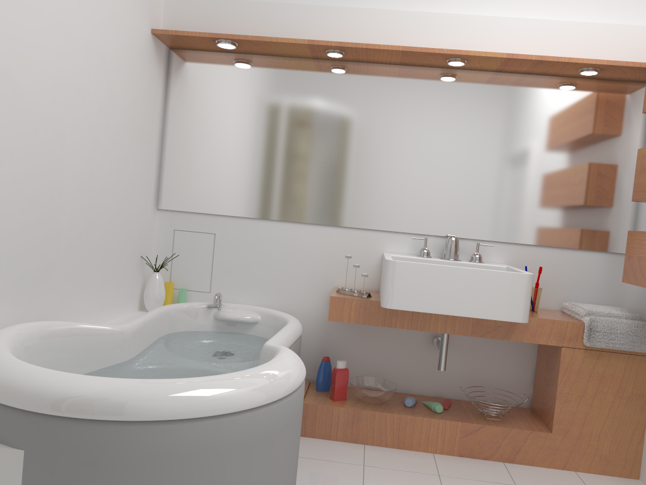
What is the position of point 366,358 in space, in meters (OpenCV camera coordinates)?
(0.24, 0.64, 3.07)

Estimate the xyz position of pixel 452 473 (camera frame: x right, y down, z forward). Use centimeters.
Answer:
(58, 103, 250)

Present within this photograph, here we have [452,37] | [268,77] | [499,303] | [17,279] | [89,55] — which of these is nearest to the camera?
[17,279]

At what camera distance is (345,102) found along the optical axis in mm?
3016

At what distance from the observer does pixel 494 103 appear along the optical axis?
295cm

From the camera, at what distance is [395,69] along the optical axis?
118 inches

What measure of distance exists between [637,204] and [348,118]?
1.57 m

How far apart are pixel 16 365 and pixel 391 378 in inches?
81.5

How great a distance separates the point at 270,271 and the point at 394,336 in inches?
30.3

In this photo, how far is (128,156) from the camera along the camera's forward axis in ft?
8.88

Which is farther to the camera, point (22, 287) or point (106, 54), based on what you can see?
point (106, 54)

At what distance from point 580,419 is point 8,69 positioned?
9.01 feet

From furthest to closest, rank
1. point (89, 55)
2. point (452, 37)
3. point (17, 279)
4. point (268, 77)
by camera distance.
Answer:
point (268, 77), point (452, 37), point (89, 55), point (17, 279)

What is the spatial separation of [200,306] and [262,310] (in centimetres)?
32

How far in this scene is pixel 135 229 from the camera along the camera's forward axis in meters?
2.88

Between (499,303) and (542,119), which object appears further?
(542,119)

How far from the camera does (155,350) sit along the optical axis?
2.46 metres

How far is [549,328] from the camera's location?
2630 millimetres

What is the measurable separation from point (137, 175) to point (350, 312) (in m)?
1.27

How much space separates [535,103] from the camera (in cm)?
293

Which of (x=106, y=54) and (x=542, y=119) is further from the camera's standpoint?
(x=542, y=119)

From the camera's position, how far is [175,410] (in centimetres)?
132

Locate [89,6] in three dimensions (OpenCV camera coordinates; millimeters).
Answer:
(-929, -939, 2230)
